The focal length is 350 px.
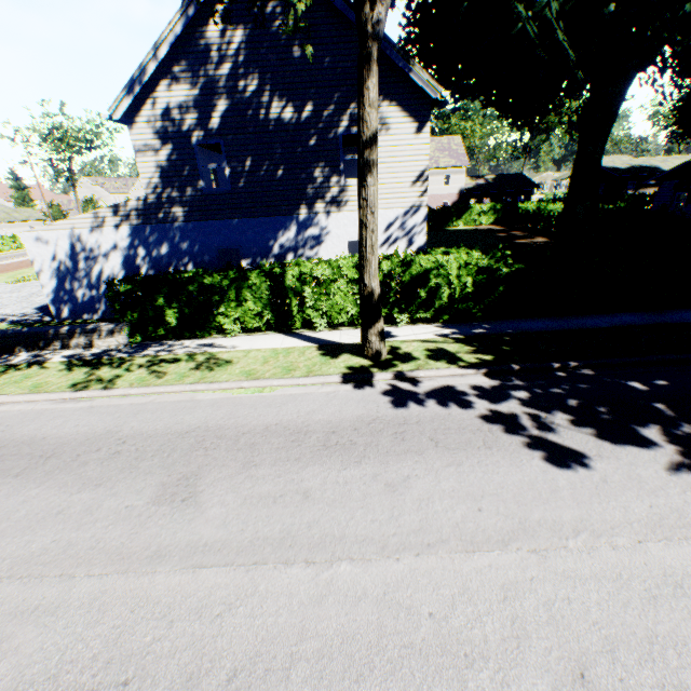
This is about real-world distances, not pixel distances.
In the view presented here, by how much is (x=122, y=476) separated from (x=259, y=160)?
35.3ft

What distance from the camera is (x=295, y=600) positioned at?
3789 millimetres

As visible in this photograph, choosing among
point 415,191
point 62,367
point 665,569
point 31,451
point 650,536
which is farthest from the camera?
point 415,191

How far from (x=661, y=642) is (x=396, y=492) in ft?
9.65

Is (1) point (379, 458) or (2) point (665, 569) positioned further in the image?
(1) point (379, 458)

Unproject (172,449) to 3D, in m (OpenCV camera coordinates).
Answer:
(-3.15, 1.90, 6.29)

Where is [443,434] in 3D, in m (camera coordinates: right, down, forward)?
(1.76, 1.61, 6.23)

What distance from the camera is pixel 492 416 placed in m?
6.64

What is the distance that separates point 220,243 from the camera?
13172 mm

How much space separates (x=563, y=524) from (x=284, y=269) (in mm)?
9087

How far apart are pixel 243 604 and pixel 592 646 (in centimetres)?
349

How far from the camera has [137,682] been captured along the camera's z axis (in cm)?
321

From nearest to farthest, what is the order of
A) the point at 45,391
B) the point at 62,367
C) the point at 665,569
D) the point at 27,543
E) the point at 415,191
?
the point at 665,569
the point at 27,543
the point at 45,391
the point at 62,367
the point at 415,191

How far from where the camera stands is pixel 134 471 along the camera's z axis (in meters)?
5.82

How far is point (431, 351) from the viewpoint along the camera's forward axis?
923cm

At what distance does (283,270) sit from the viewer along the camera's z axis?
10.7m

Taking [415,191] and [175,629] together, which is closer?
[175,629]

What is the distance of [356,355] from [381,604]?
609 centimetres

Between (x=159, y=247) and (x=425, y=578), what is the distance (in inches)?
544

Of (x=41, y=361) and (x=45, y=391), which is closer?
(x=45, y=391)

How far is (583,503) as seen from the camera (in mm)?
4715

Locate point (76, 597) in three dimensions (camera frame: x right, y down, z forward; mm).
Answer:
(-3087, 2889, 3959)

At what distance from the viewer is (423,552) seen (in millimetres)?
4211
